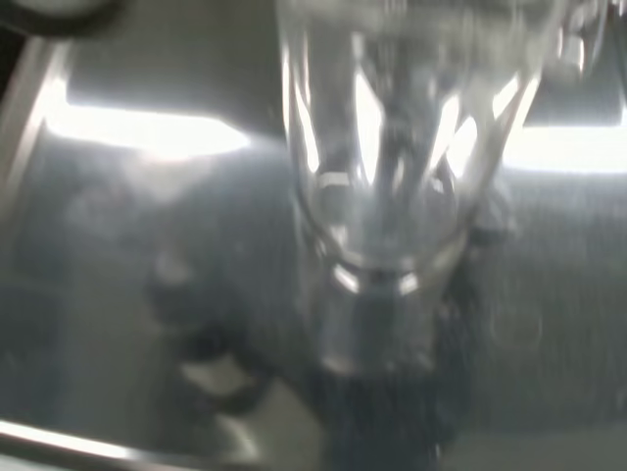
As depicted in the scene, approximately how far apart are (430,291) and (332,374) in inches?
1.27

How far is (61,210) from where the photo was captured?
16.1 cm

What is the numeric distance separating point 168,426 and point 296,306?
0.131ft

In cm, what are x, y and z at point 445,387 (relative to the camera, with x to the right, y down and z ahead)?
(3.0, 3.5, 13.9)

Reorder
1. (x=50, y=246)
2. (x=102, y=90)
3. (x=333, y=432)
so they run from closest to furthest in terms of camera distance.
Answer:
(x=333, y=432), (x=50, y=246), (x=102, y=90)

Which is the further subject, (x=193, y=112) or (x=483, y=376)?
(x=193, y=112)

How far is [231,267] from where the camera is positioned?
6.04 inches

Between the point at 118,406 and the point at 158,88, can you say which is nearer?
the point at 118,406

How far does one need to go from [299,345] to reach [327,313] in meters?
0.011

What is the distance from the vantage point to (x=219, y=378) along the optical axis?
0.141 metres

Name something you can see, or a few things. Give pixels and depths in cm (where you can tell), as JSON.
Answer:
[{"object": "shiny pan", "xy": [118, 245], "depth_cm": 15.6}, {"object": "beaker", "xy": [377, 196]}]

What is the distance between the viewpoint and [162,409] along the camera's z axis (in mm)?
138

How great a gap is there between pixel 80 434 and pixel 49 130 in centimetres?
8.6

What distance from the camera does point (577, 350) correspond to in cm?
14.4

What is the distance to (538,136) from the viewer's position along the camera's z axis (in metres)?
0.171

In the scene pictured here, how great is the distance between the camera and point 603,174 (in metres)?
0.166

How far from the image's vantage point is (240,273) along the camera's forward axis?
0.153 meters

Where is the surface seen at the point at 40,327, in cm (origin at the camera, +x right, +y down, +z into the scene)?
(-6.7, 2.2, 14.6)
